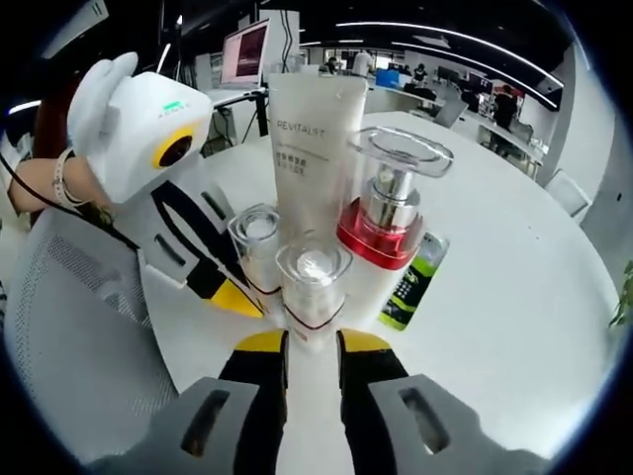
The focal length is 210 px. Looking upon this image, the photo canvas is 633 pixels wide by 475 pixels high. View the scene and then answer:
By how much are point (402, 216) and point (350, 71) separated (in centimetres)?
489.8

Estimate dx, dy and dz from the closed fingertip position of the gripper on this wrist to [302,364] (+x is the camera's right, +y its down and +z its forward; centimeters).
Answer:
(-2.1, 5.4, 3.0)

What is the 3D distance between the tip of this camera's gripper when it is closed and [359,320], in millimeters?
19

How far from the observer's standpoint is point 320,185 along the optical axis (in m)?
0.098

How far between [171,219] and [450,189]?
17.68 inches

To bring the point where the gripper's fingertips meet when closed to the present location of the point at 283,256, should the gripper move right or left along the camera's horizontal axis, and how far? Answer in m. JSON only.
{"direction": "left", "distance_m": 0.025}

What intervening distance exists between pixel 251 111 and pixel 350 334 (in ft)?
6.409

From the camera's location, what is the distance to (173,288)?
0.672 feet

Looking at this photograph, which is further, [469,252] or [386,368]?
[469,252]

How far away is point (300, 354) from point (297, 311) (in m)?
0.091

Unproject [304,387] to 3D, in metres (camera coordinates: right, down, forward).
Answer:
(-0.008, 0.124, 0.143)

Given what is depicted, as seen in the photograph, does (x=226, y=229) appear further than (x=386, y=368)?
Yes

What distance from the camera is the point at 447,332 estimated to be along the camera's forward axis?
0.167 metres

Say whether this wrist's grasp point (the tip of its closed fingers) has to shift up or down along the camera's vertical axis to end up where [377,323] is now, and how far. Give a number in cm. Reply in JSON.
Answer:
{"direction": "down", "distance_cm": 2.5}

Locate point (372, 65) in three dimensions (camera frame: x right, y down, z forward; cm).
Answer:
(132.8, -389.9, 340.2)

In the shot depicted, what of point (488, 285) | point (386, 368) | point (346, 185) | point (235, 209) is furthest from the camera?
point (235, 209)

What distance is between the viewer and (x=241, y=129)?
1.629 m

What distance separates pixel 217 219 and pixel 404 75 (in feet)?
9.949

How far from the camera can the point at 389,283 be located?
9.6 centimetres

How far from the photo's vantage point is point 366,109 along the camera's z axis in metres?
2.195

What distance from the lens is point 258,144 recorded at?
48.0 cm

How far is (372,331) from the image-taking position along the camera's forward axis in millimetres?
177

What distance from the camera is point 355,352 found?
8.7 centimetres

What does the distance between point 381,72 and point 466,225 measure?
2621 millimetres

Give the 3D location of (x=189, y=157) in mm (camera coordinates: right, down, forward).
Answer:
(-88, -57, 122)

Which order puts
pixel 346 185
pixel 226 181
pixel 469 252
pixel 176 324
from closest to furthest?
pixel 346 185, pixel 176 324, pixel 469 252, pixel 226 181

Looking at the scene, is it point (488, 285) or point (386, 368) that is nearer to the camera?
point (386, 368)
